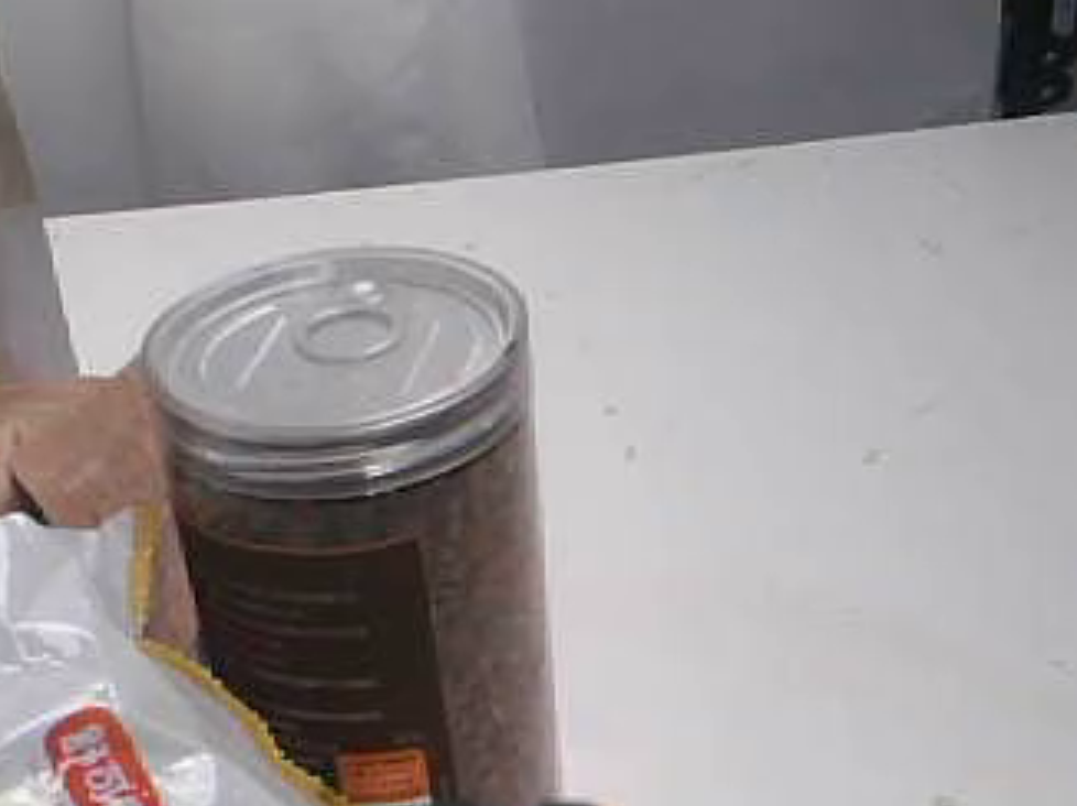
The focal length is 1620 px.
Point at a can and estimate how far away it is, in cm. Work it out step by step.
Location: (355, 497)
Opposite edges: (186, 550), (536, 526)
Apparent size = √((536 - 186)² + (550 - 526)²) = 351 px
Physical size ≈ 6.4 cm
Depth = focal length × physical size / apparent size = 1620 × 6.4 / 351 = 29.5 cm
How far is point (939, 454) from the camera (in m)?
0.508
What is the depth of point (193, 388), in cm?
27.8
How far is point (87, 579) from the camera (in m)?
0.240
